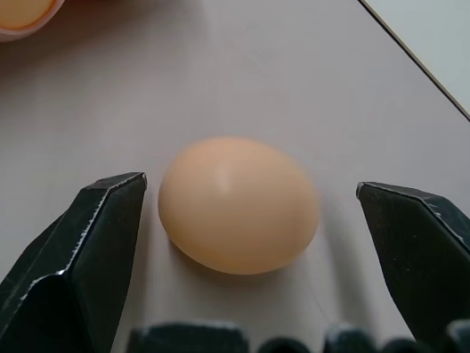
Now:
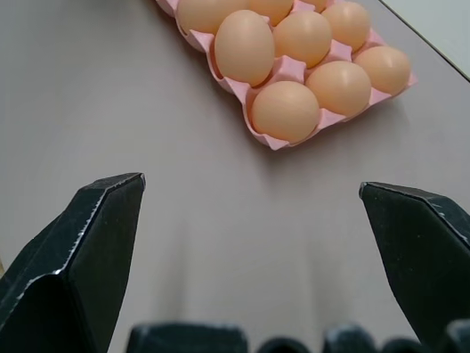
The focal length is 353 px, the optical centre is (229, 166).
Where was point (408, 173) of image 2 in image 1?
[173, 138]
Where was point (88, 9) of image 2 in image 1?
out of view
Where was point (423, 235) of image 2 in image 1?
on the gripper
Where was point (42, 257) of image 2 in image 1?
on the gripper
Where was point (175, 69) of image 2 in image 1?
out of view
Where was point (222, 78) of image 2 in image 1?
out of view
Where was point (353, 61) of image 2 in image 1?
out of view
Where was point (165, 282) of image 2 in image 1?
out of view
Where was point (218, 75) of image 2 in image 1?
out of view
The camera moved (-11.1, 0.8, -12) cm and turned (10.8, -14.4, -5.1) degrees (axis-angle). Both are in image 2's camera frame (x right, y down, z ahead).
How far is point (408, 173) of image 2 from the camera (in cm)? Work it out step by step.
In image 1: (173, 138)
Lens distortion: small
With the camera's turn undone = (173, 138) rotated by (-10.8, 14.4, 5.1) degrees = (262, 204)
Disparity in x = 262 - 408 = -146 px
Pixels from centre = 262 - 229 = 33 px
Depth = (focal length * move right - pixels from centre * move ahead) / disparity = (353 * (-11.1) - 33 * (-12)) / (-146) = (-3918.3 - (-396)) / (-146) = -3522.3 / (-146) = 24.1 cm
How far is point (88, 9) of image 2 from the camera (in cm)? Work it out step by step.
In image 1: out of view, so can't triangulate
Estimated depth: about 28.0 cm
